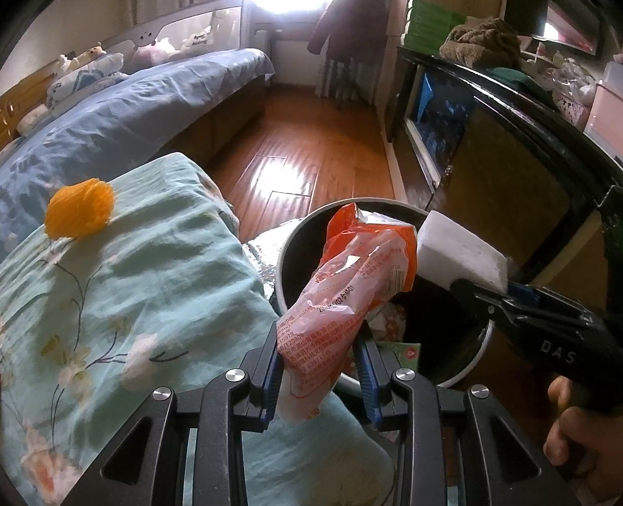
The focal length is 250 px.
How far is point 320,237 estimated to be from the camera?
0.251m

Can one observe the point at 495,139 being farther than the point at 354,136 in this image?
No

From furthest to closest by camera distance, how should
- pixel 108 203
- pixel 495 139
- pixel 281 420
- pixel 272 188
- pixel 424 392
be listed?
pixel 272 188 > pixel 495 139 > pixel 108 203 > pixel 281 420 > pixel 424 392

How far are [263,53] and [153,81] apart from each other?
99.6 cm

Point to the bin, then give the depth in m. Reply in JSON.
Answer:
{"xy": [471, 352], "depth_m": 0.169}

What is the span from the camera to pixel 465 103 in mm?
450

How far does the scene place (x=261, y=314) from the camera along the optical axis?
155 mm

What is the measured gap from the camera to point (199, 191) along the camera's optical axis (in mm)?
233

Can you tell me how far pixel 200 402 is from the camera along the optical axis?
6.6 cm

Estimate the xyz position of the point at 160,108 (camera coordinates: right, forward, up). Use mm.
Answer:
(-452, 559, 434)

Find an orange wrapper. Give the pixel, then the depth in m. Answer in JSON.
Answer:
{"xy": [349, 278], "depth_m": 0.109}

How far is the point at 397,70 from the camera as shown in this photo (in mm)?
1055

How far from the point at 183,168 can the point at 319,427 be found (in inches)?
11.37

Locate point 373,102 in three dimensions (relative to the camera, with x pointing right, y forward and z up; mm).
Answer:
(540, 1914, 1345)

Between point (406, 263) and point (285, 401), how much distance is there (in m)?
0.087

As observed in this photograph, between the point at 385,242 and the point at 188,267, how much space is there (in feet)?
0.459

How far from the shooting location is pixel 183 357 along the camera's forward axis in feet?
0.425

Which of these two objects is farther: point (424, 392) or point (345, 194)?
point (345, 194)

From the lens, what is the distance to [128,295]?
0.505ft
